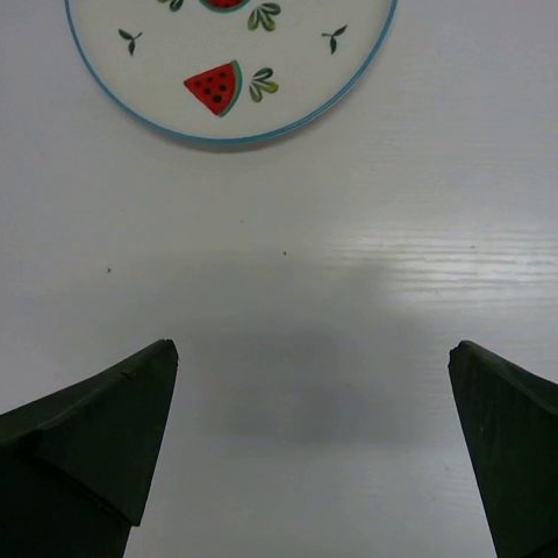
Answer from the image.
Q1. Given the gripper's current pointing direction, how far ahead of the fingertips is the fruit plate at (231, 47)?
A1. Approx. 226 millimeters.

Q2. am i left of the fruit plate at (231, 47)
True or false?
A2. False

